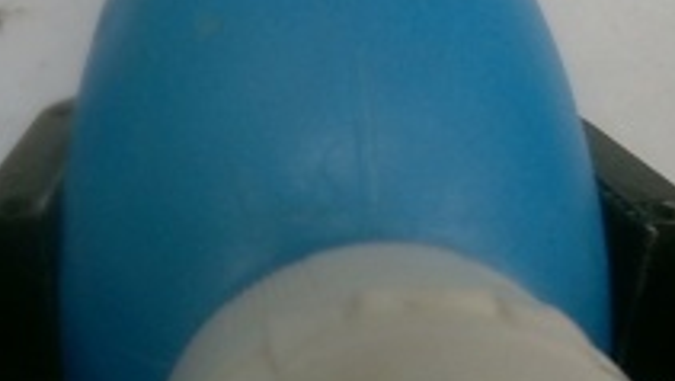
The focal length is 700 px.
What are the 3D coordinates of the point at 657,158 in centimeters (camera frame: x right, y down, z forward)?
(13.2, -1.5, 31.2)

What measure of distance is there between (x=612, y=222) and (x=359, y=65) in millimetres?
38

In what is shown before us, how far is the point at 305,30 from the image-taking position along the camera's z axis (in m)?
0.076

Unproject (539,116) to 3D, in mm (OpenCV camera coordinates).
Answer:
(23, -9, 83)

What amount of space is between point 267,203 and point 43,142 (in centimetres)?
3.9

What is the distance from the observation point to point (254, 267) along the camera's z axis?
0.225 ft

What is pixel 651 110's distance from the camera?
30.7 centimetres

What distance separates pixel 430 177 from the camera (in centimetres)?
7.3

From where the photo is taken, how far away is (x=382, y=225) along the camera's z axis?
0.231ft

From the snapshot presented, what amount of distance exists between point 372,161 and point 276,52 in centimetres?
1.6

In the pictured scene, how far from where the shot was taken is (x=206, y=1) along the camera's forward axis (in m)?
0.078

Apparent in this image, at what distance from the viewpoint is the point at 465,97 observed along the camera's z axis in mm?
78

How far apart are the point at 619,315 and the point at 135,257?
0.057 metres

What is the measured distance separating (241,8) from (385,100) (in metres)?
0.019

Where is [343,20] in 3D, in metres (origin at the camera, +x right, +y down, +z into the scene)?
(0.001, -0.019, 0.077)

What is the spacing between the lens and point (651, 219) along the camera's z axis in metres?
0.085

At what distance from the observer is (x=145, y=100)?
75 millimetres
